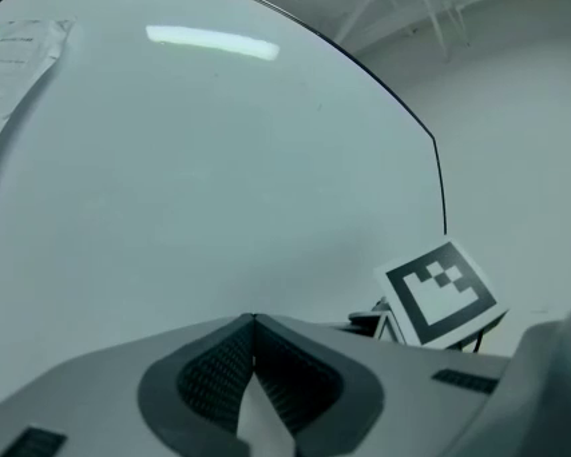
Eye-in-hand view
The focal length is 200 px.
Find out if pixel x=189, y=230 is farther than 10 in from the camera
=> No
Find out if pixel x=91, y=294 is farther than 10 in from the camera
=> No
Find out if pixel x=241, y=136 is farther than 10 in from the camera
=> No
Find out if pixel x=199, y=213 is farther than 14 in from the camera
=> No
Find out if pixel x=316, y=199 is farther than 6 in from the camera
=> Yes
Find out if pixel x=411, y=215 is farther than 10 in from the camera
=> Yes
